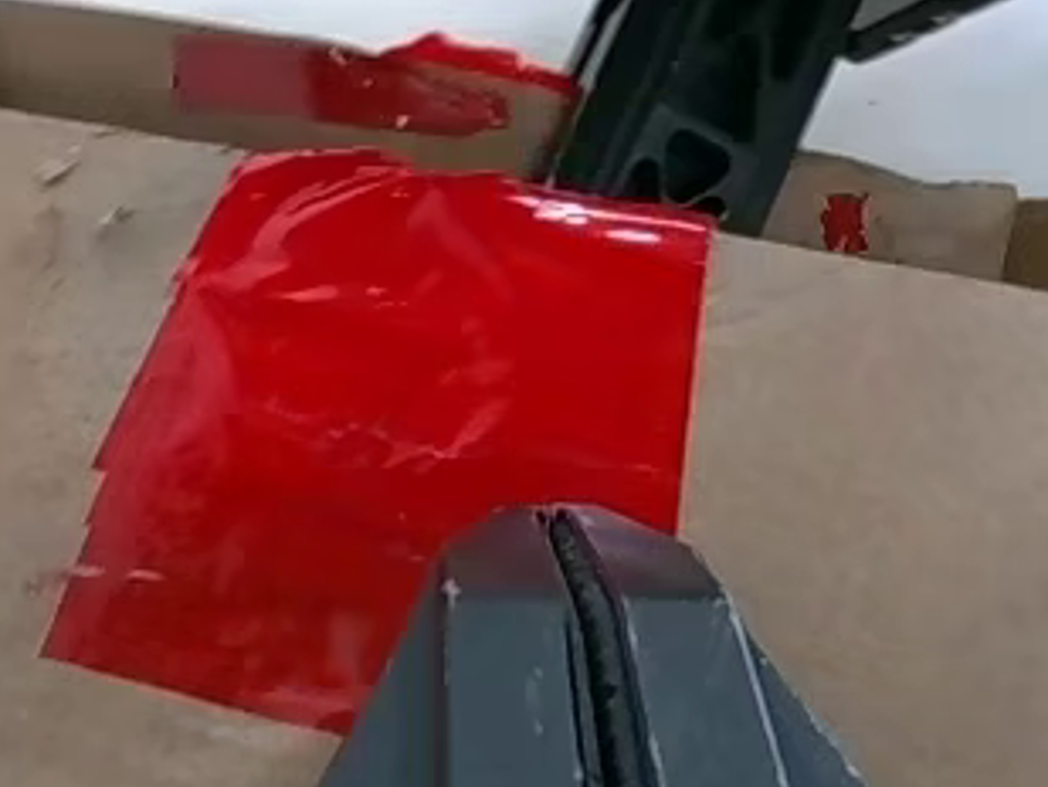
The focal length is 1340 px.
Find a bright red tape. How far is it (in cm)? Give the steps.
Position in the image: (398, 357)
Opposite edges: (142, 377), (676, 519)
Span in the image = √((676 − 142)² + (519 − 377)²) = 553 px
Physical span ≈ 4.8 cm
Depth = focal length × physical span ÷ span in the image = 1340 × 4.8 ÷ 553 = 11.6 cm
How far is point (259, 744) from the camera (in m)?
0.096
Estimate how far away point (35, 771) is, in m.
0.095
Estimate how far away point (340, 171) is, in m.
0.134
